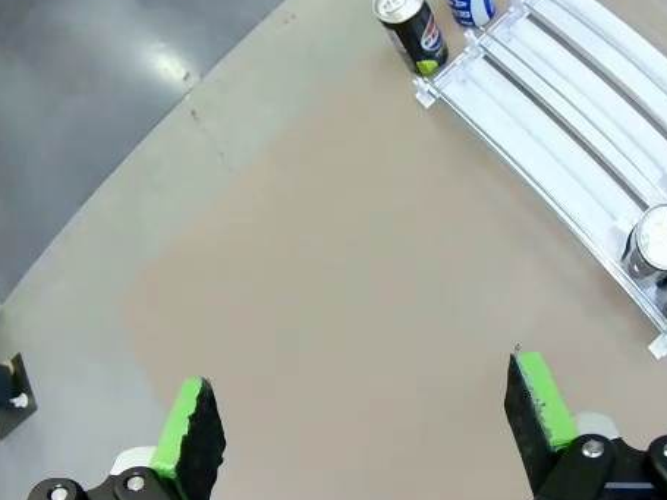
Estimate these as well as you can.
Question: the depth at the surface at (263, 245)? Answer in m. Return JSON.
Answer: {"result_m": 0.62}

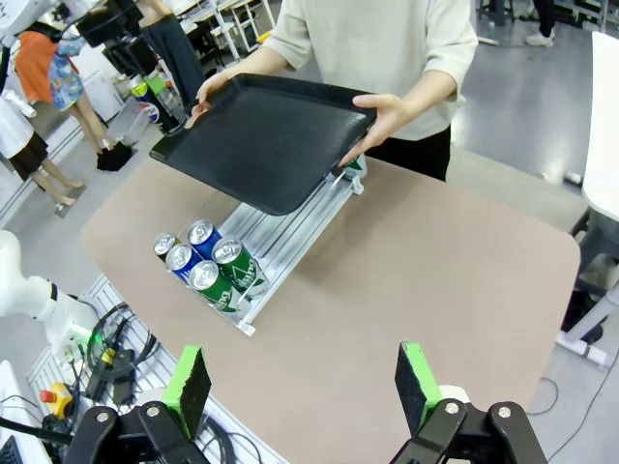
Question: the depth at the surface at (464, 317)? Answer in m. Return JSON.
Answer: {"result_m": 0.53}

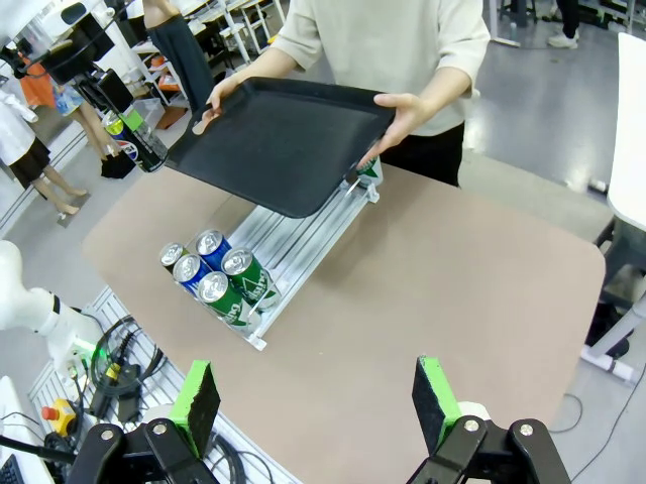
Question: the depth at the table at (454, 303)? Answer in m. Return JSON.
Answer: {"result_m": 0.57}

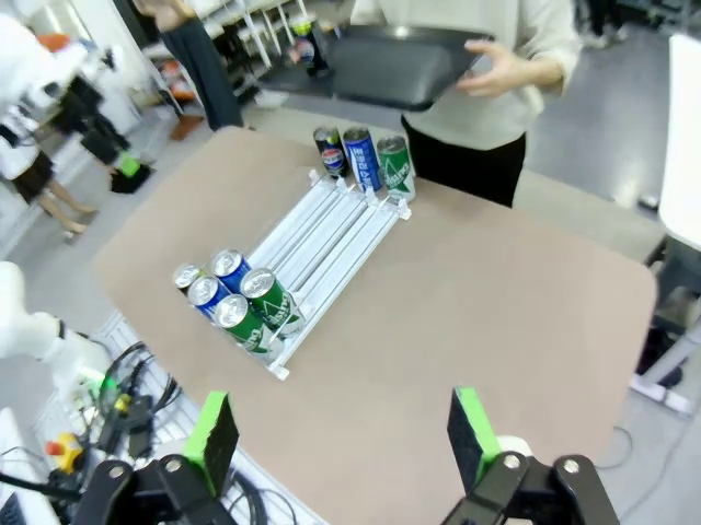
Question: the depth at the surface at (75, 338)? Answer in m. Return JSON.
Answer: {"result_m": 0.82}

